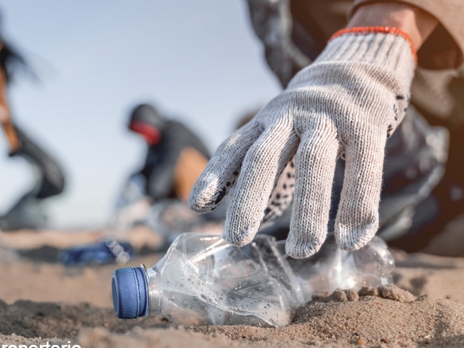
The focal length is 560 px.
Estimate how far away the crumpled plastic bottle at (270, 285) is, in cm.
43.4
